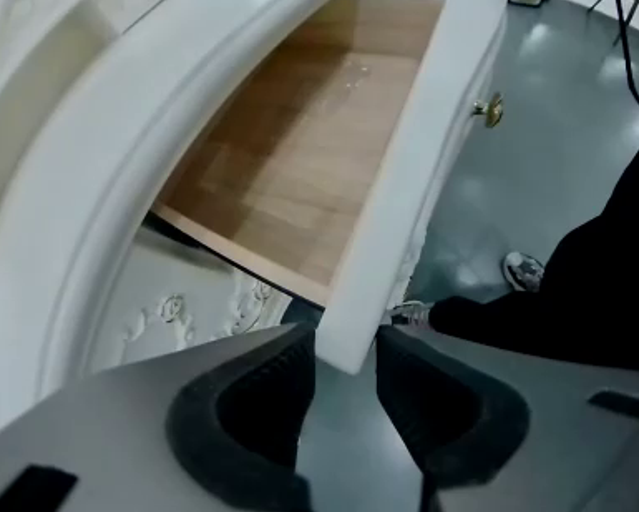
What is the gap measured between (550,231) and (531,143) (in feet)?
1.22

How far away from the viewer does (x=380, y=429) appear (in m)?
0.69

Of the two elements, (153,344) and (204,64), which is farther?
(153,344)

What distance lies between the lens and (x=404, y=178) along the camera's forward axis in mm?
102

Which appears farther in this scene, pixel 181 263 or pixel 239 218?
pixel 239 218

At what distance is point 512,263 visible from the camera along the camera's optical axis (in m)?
0.65

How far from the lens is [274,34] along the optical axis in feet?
0.42

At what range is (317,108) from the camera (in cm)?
24.6

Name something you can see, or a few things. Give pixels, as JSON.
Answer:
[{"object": "small brass knob", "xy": [485, 110]}]

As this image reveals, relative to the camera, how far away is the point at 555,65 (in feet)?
2.36

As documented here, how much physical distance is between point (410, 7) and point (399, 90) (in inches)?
3.80

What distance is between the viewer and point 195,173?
0.883ft

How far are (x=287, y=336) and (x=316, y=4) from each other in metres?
0.23

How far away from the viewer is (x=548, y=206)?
26.48 inches

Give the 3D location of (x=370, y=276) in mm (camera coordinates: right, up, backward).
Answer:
(21, -9, -104)

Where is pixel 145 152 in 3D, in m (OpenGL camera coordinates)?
(-0.094, 0.050, -0.112)

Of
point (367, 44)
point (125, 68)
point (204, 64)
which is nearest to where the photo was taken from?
point (204, 64)

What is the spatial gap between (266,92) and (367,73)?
131 millimetres
